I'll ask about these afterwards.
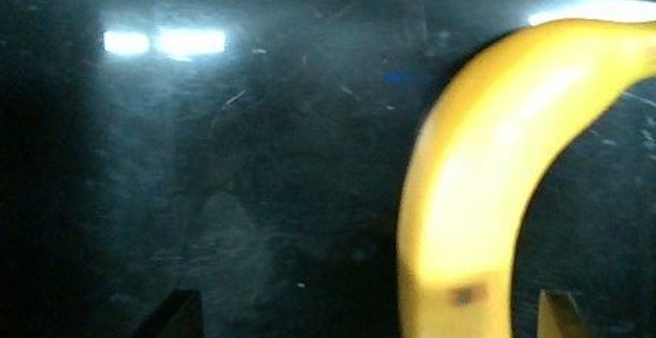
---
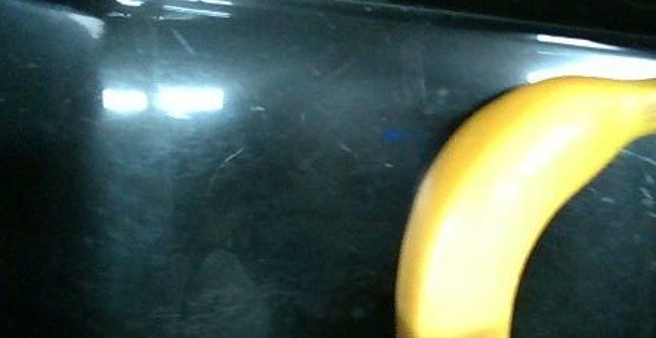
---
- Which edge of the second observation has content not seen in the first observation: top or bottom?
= top
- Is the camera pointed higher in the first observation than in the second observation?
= no
